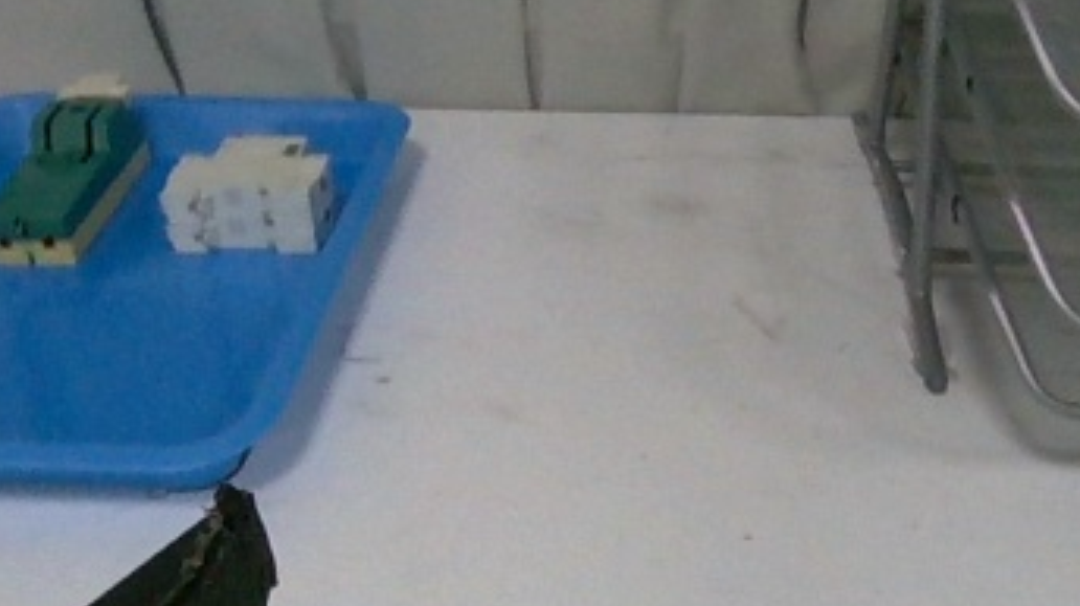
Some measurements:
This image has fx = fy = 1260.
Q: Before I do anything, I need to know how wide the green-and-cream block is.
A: 0.052 m
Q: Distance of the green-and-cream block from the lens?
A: 0.627 m
